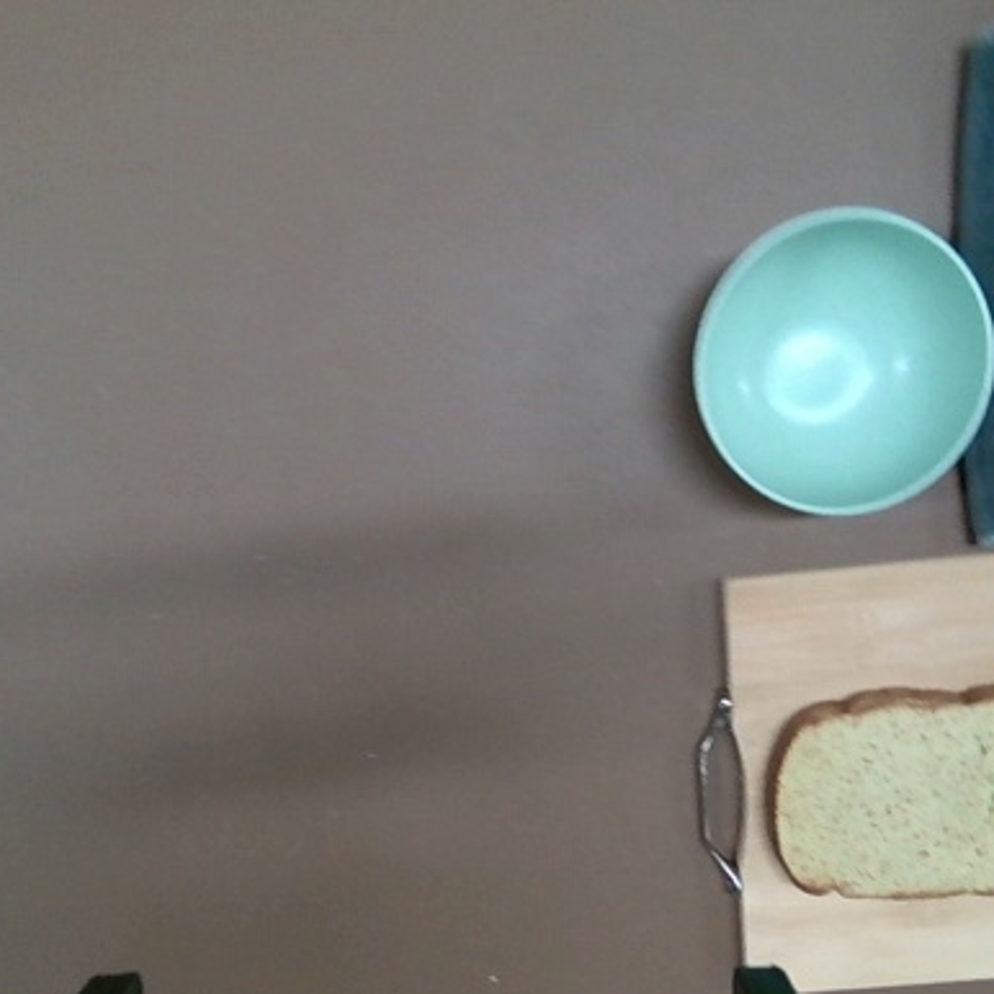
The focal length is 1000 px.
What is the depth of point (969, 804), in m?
0.521
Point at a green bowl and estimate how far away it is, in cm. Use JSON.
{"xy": [843, 366], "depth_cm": 48.3}
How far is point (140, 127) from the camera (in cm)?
48.3
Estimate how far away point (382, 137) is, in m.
0.481
